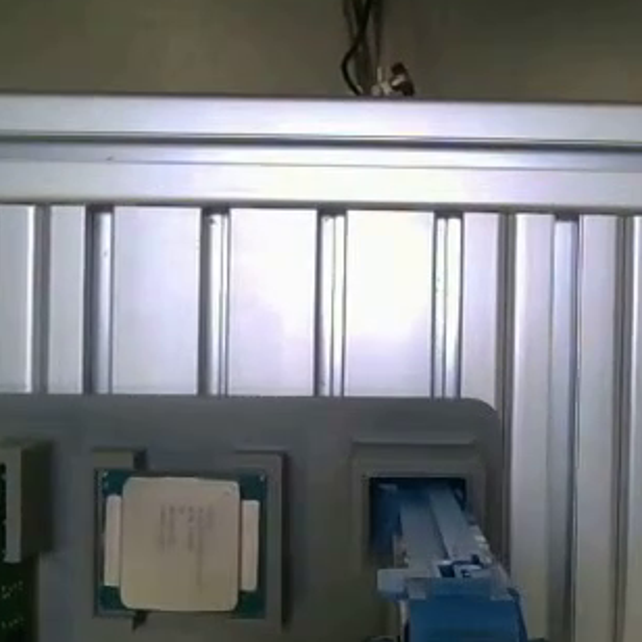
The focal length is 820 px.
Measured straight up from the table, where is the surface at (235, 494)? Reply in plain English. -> Relative to the table, the height of the surface at (235, 494) is 1.5 centimetres.
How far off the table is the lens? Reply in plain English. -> The camera is 27.9 centimetres above the table.
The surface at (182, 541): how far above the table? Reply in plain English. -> The surface at (182, 541) is 1.7 centimetres above the table.
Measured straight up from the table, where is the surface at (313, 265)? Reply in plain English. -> Measured up from the table, the surface at (313, 265) is at 0.0 centimetres.
